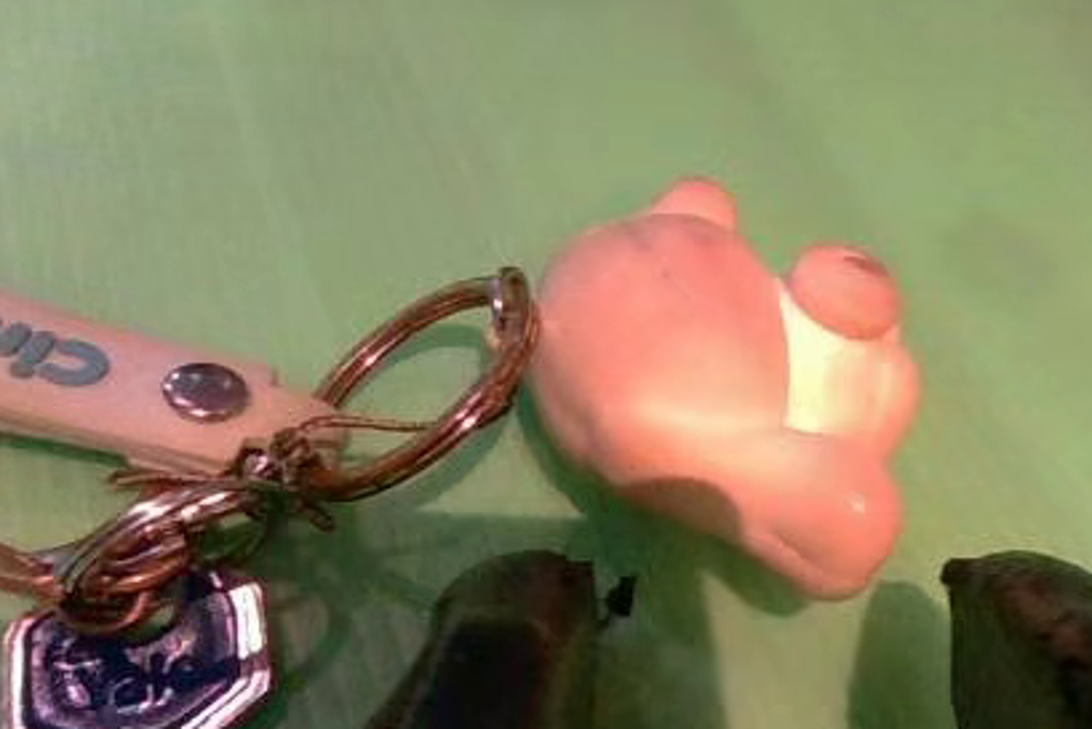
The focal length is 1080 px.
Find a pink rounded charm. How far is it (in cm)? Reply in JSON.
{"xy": [722, 385], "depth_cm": 10.6}
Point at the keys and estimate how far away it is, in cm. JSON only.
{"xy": [121, 626], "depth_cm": 9.7}
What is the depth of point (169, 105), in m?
0.137
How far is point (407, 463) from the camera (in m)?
0.113
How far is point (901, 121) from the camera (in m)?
0.164
